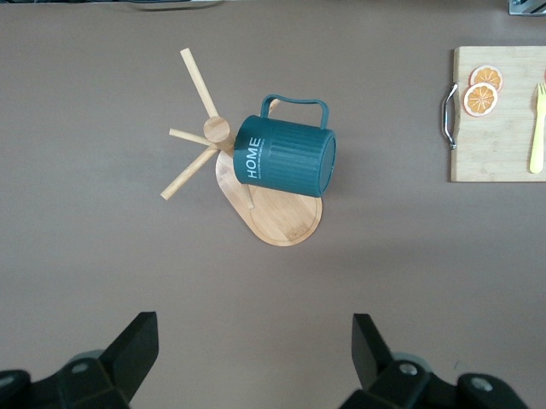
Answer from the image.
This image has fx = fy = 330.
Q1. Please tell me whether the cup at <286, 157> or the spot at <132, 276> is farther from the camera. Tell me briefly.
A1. The spot at <132, 276> is further away.

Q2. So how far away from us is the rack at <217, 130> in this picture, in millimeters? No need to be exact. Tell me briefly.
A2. It's about 306 mm away.

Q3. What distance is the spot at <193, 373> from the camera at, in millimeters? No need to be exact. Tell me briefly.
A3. 617 mm from the camera.

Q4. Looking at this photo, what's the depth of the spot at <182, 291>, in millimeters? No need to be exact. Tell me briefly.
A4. Around 606 mm.

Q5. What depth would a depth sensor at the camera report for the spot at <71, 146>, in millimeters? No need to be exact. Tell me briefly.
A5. About 584 mm from the camera.

